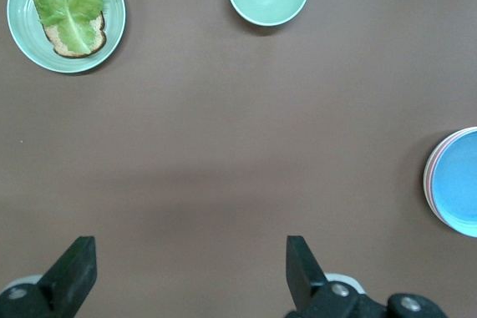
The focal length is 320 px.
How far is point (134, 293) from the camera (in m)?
0.61
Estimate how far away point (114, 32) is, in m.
0.56
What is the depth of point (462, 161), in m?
0.59
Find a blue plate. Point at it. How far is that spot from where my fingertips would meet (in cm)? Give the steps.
Where the fingertips would meet: at (191, 243), depth ≈ 16.4 cm
Blue plate: at (456, 183), depth ≈ 59.5 cm
Ahead = object depth - fingertip depth = 59.5 - 16.4 = 43.1 cm
Right of the fingertips ≈ 46.3 cm
Down from the fingertips ≈ 5.3 cm
Straight-line distance = √(ahead² + right² + down²) = √(43.1² + 46.3² + 5.3²) = 63.5 cm
